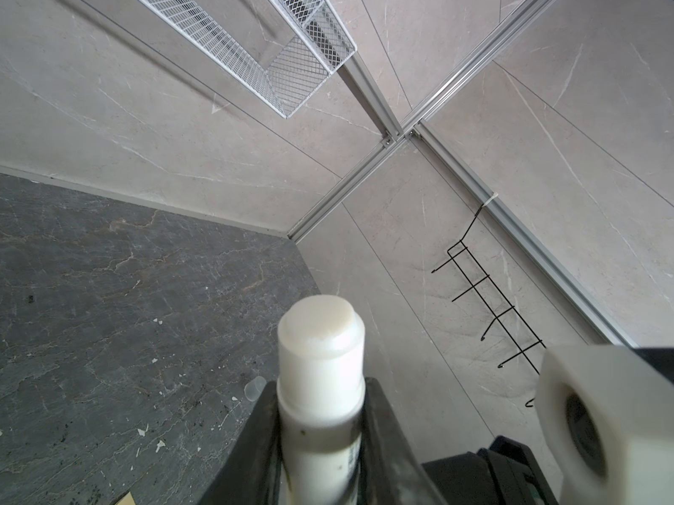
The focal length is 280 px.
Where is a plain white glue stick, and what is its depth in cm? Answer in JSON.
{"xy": [321, 329], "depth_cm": 6.8}
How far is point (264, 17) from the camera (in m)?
0.41
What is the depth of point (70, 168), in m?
0.43
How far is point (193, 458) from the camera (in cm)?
32.6
